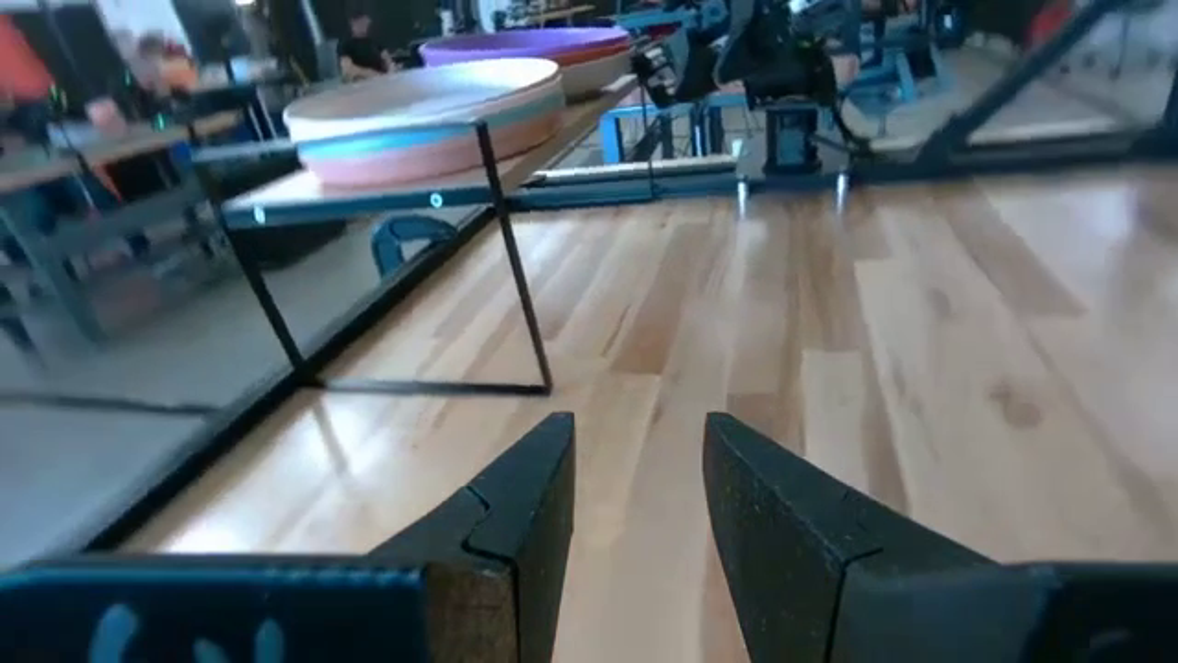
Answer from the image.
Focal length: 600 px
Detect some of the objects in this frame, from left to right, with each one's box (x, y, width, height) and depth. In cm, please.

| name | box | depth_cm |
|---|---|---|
| black metal frame | [64, 0, 1114, 551] | 63.3 |
| blue chair | [372, 215, 84, 63] | 67.8 |
| purple plastic bowl | [420, 28, 209, 38] | 62.3 |

